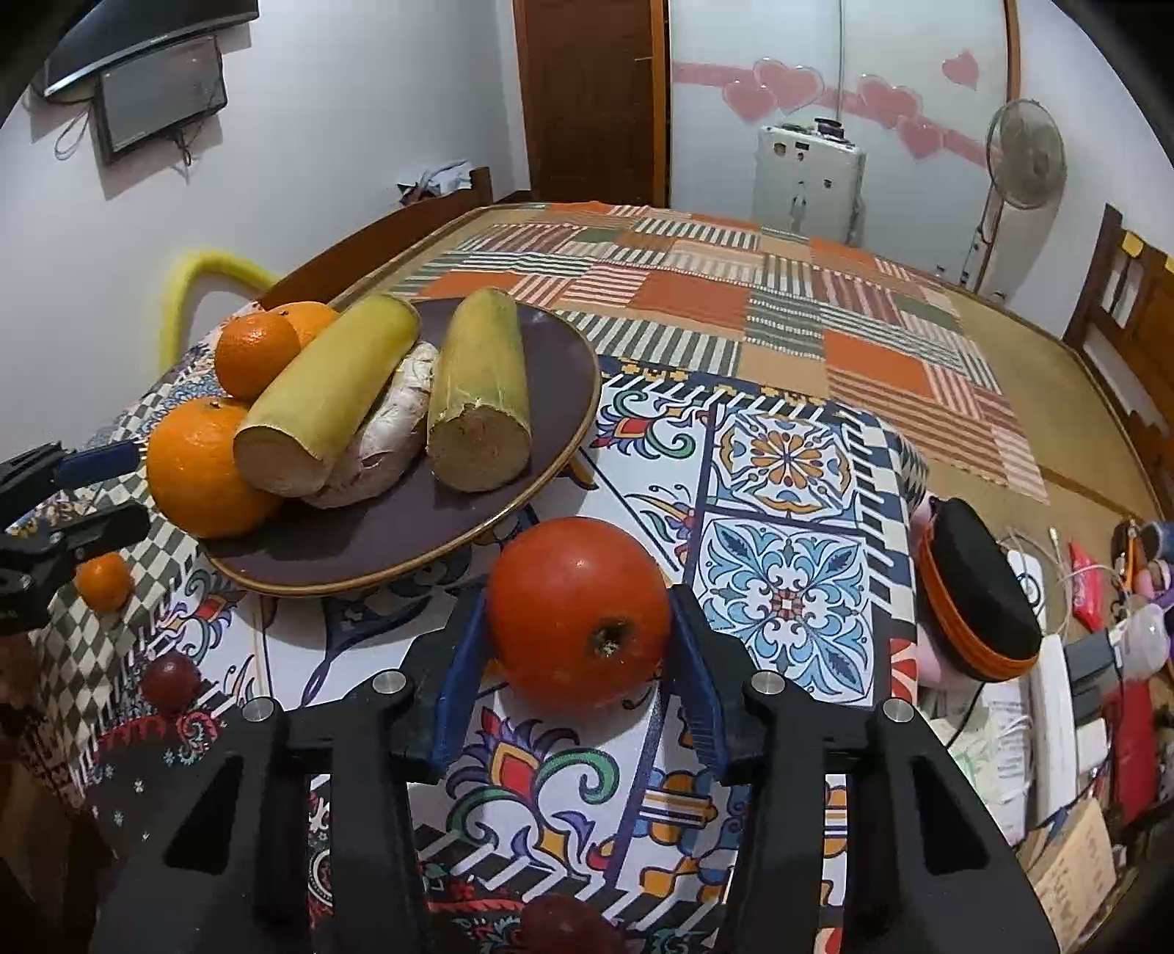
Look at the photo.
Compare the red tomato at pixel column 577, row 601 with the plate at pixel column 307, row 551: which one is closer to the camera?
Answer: the red tomato
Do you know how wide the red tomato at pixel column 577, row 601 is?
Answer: 4.3 centimeters
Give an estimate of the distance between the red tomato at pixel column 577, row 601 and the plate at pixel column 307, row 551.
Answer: 10.4 centimeters
